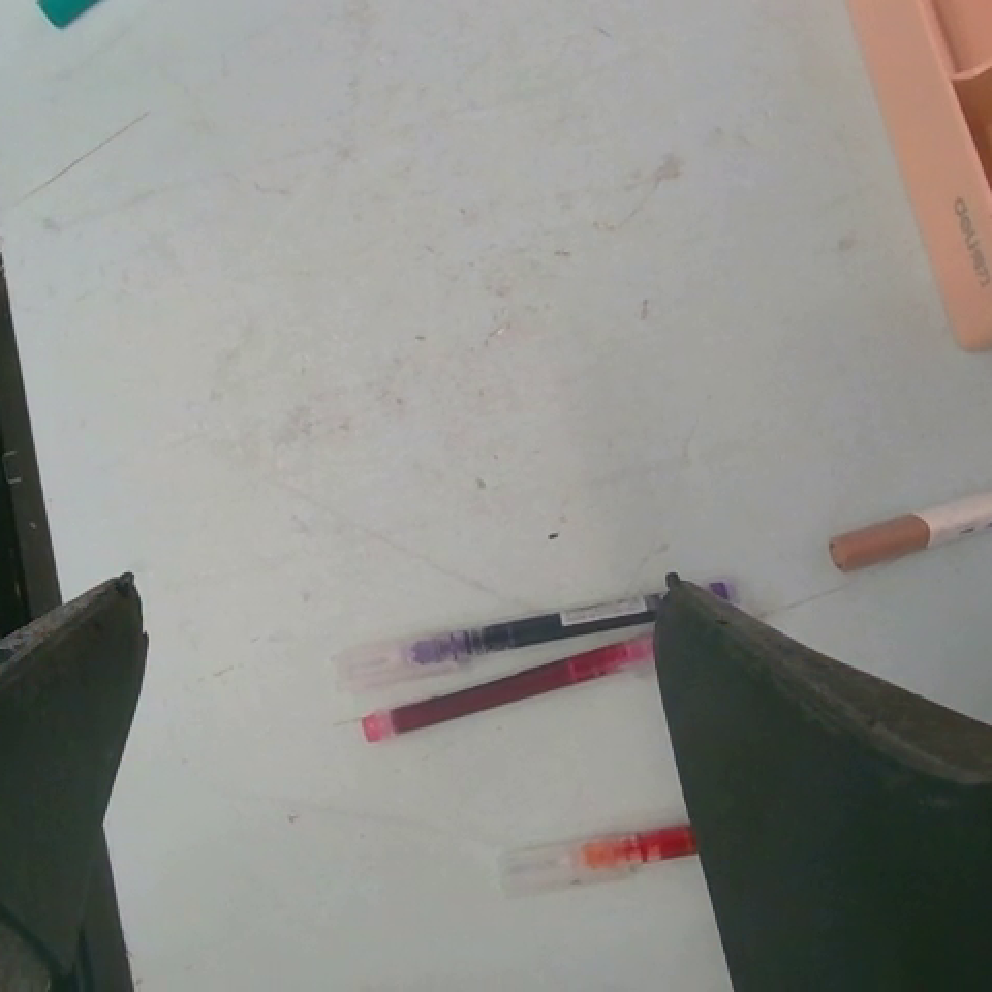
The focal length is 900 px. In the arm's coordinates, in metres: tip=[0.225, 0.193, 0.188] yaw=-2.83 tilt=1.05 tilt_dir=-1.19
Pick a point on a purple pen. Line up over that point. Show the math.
Purple pen: at (389, 662)
Spot straight below the gripper: (452, 620)
Offset right in the picture ~ -0.024 m
Offset up in the picture ~ -0.014 m
Picture right, in the arm's axes = (cos(yaw), sin(yaw)) = (cos(-2.83), sin(-2.83)) = (-0.952, -0.307)
Picture up, in the arm's axes = (-sin(yaw), cos(yaw)) = (0.307, -0.952)
Move = offset right * picture right + offset up * picture up = -0.024 * (-0.952, -0.307) + (-0.014) * (0.307, -0.952) = (0.019, 0.021) m
New position = tip + move = (0.225, 0.193) + (0.019, 0.021) = (0.244, 0.214) m
Distance to move = sqrt(0.019**2 + 0.021**2) = 0.028 m
Lined up before moving (within 0.02 m)? 0.028 >= 0.02, so no
